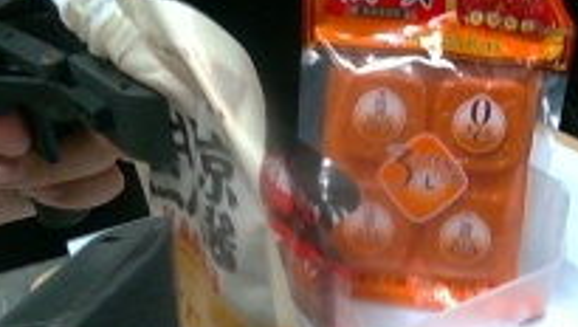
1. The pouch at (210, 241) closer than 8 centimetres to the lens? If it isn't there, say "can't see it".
Nope.
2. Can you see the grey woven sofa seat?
Nope.
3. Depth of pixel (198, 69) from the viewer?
About 14.4 centimetres.
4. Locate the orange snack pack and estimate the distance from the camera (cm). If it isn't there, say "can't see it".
(427, 102), 41.9 centimetres
